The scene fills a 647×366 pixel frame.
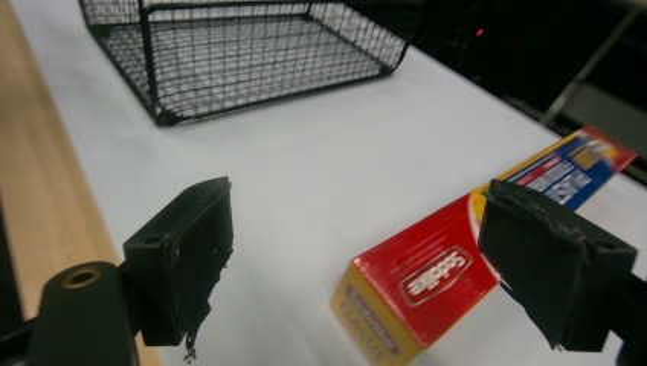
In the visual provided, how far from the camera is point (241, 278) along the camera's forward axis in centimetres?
20.4

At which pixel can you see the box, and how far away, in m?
(426, 287), 0.168 m

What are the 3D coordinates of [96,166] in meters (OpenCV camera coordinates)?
(-0.164, -0.011, 0.240)

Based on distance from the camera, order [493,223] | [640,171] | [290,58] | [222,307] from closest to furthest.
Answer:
[493,223] → [222,307] → [290,58] → [640,171]

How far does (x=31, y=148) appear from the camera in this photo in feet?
0.80

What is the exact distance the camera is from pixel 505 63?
1.68m

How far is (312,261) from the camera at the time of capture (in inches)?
8.81

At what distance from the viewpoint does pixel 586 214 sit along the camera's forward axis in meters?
0.33

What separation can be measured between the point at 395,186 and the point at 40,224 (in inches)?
10.44

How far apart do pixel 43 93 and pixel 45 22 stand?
14.3 cm

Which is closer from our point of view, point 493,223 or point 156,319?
point 156,319

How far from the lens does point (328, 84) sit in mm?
388

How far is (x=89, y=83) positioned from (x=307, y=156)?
21.4cm

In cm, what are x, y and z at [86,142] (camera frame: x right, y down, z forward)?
(-18.2, -3.1, 25.4)

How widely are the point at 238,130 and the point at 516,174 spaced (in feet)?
0.78

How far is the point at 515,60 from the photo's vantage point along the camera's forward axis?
1647mm

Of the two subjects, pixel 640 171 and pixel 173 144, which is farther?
pixel 640 171

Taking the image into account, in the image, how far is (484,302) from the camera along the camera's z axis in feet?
0.76
